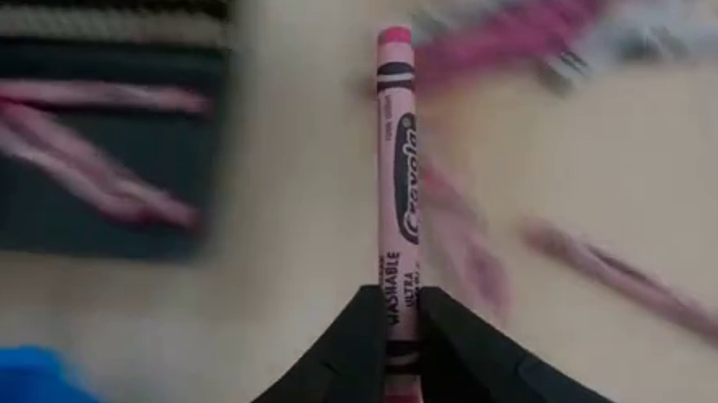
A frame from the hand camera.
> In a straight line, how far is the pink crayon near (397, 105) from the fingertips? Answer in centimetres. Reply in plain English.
The distance from the fingertips to the pink crayon near (397, 105) is 4.2 centimeters.
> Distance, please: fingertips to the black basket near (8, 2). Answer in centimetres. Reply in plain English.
Distance from the claw tips to the black basket near (8, 2) is estimated at 19.9 centimeters.
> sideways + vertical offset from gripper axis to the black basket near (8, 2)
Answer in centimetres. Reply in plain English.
To line the gripper up with the black basket near (8, 2) in its own frame, it should move 14.5 centimeters to the left and 6.2 centimeters up.
